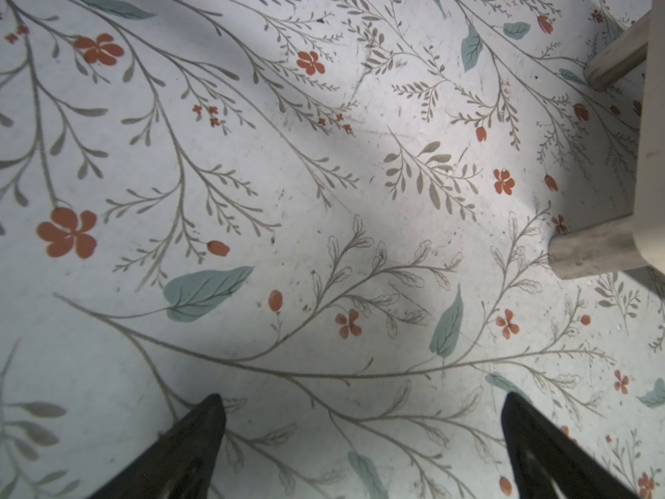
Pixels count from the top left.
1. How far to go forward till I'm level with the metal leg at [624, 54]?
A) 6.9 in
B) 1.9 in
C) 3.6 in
A
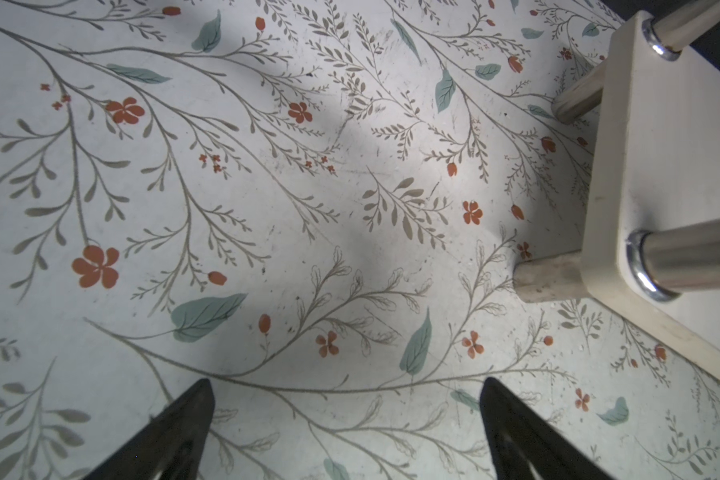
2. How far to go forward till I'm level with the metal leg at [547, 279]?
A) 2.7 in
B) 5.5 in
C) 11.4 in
A
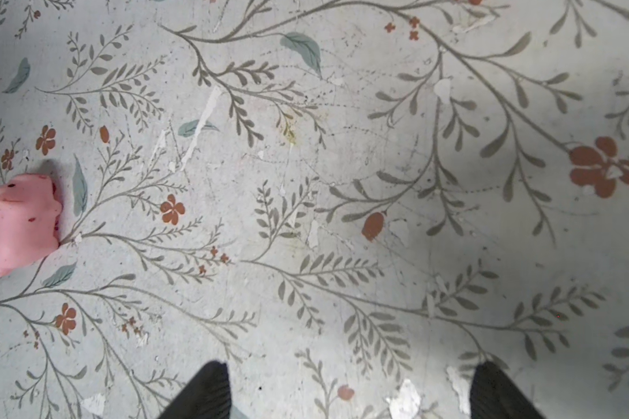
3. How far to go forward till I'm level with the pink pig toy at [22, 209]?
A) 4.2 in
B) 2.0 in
A
